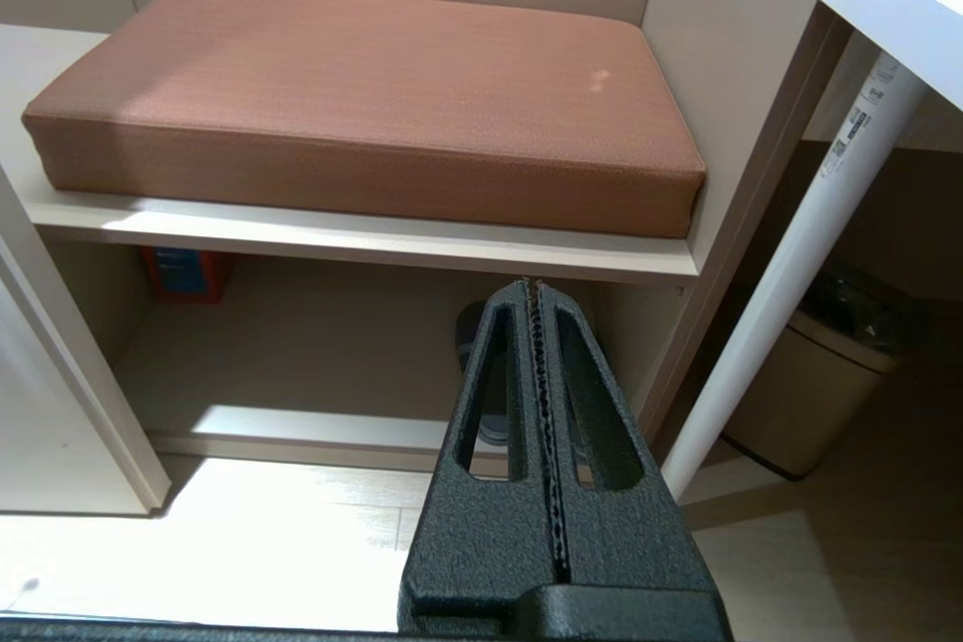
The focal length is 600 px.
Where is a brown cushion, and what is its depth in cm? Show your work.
Location: (377, 107)
Edge pixels: (57, 79), (686, 129)
Span in pixels = sqrt((686 - 57)^2 + (129 - 79)^2) = 631 px
True span: about 65.0 cm
Distance = focal length * true span / span in pixels = 600 * 65.0 / 631 = 61.8 cm
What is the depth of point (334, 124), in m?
0.581
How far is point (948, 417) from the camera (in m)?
1.028
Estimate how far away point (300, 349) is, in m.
0.955
